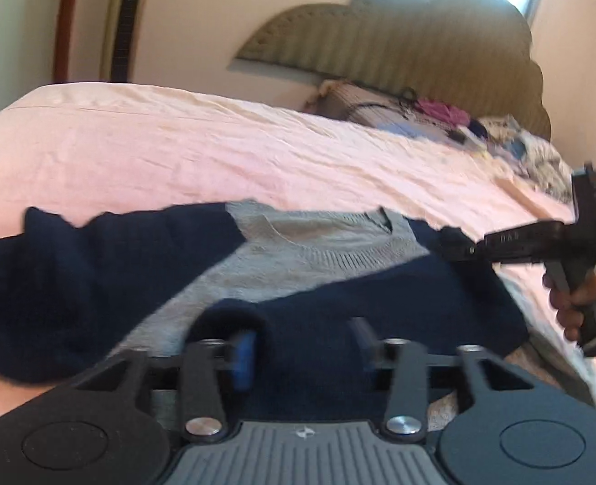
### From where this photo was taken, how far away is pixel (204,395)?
6.9 centimetres

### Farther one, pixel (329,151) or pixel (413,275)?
pixel (329,151)

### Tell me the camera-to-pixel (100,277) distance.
20.1 centimetres

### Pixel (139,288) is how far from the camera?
20.9 centimetres

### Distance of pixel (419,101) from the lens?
149.1 centimetres

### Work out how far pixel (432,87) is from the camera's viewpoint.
149.4 centimetres

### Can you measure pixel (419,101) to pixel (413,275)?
147.0 centimetres

